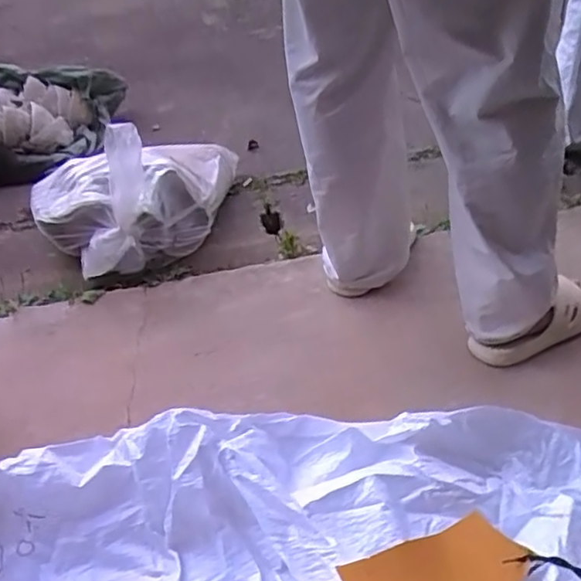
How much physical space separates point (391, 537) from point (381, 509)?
0.04 meters

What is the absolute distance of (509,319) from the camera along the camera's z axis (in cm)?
101.7

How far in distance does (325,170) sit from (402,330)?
333 mm

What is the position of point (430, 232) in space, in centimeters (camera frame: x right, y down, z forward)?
(32.4, -13.5, 140.7)

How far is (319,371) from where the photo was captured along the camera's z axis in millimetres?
1090

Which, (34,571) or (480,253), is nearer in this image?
(34,571)

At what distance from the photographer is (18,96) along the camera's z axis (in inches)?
70.23

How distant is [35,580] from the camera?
2.594 feet

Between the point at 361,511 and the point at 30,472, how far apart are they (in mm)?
450

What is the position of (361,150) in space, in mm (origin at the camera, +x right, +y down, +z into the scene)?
(122, -239, 1037)

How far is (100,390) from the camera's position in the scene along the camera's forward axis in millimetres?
1081

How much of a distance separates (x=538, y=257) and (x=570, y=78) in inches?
35.51

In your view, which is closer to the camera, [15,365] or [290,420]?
[290,420]

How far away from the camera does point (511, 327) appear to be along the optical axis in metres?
1.03

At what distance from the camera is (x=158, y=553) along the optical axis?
0.82m

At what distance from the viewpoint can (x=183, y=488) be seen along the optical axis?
32.01 inches

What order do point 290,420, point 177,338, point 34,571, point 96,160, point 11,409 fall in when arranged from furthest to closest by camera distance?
point 96,160, point 177,338, point 11,409, point 290,420, point 34,571

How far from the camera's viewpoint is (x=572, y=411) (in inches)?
41.16

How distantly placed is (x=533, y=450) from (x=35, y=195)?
3.880ft

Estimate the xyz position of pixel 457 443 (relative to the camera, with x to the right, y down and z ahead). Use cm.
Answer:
(23.5, 21.5, 85.1)

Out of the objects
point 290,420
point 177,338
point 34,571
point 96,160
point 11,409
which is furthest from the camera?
point 96,160

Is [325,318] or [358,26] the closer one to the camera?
[358,26]

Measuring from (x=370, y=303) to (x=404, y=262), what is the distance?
10.8 cm
